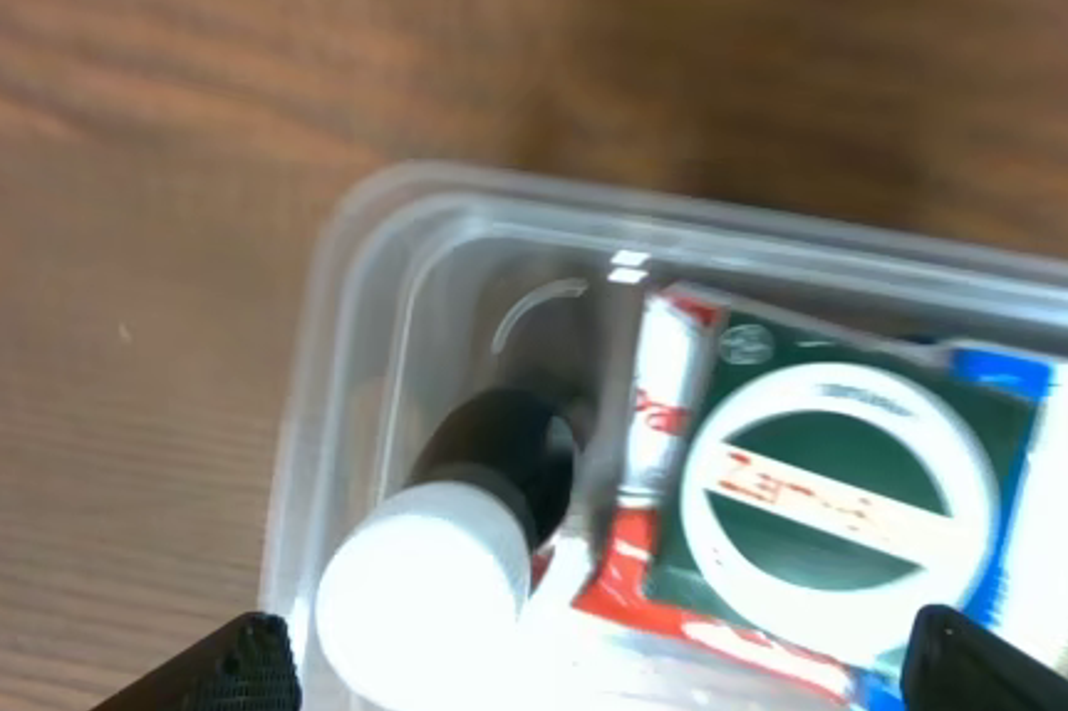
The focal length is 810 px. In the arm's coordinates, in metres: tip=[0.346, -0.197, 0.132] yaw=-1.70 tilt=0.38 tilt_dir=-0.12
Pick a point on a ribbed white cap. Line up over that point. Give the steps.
Ribbed white cap: at (427, 575)
Where the gripper would land: (572, 450)
Offset right in the image ≈ -0.021 m
Offset up in the image ≈ 0.001 m
Image right, in the arm's axes = (cos(yaw), sin(yaw)) = (cos(-1.70), sin(-1.70)) = (-0.129, -0.992)
Image up, in the arm's axes = (-sin(yaw), cos(yaw)) = (0.992, -0.129)
Move = offset right · image right + offset up · image up = -0.021 · (-0.129, -0.992) + 0.001 · (0.992, -0.129) = (0.004, 0.021) m
Target = tip + move = (0.346, -0.197) + (0.004, 0.021) = (0.350, -0.176) m
Length of the move = √(0.004² + 0.021²) = 0.021 m
Lined up before moving (within 0.02 m)? 0.021 ≥ 0.02, so no
